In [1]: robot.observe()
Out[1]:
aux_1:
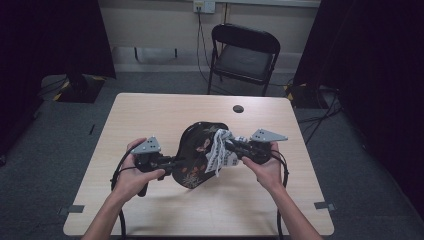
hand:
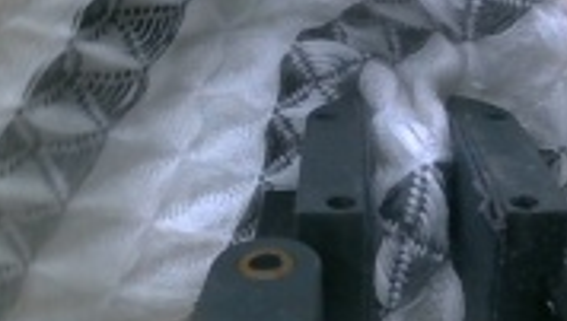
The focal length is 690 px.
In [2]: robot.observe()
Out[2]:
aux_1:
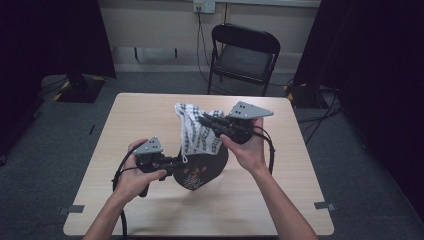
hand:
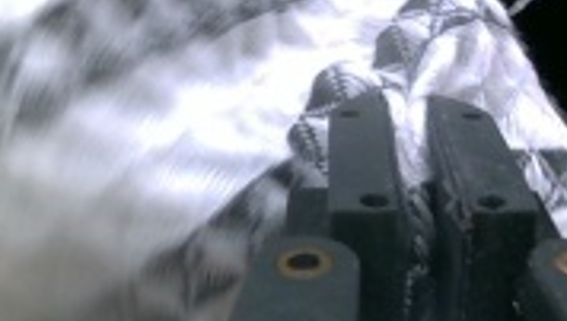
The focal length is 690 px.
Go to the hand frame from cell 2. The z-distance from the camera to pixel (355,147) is 3.5 inches.
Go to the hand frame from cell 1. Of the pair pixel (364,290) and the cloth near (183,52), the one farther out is the cloth near (183,52).
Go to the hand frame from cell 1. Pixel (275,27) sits 4.3 inches from the camera.
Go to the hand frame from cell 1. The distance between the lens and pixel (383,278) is 3.4 inches.
